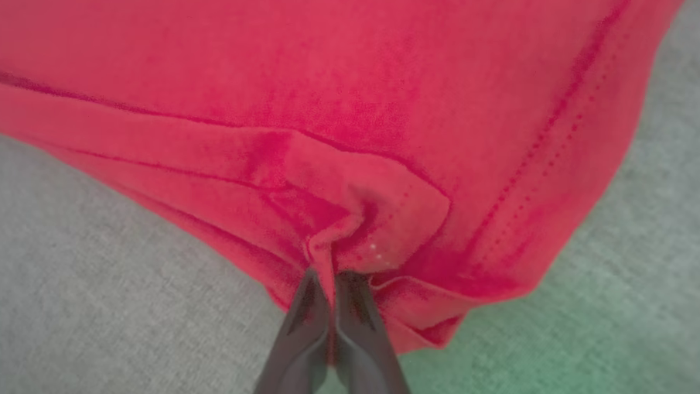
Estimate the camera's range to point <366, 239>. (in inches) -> 3.6
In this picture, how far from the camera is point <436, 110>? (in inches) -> 3.7
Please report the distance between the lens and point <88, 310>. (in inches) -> 4.3
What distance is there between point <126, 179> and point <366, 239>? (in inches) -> 2.7
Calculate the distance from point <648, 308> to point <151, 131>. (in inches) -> 5.2
